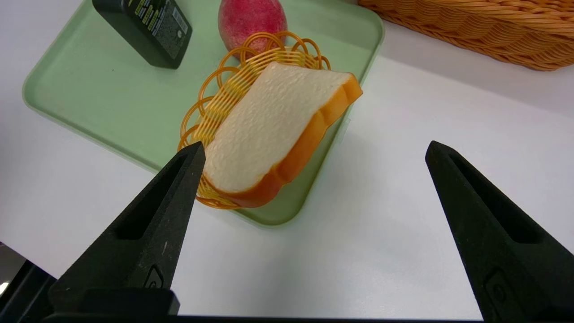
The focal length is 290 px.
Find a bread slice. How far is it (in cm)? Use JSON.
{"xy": [270, 133], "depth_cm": 23.2}
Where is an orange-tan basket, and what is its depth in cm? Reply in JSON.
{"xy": [519, 30], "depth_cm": 24.9}
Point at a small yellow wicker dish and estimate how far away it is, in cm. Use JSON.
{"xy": [214, 106], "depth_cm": 28.1}
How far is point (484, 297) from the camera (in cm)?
7.7
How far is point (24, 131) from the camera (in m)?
0.35
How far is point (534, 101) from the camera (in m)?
0.29
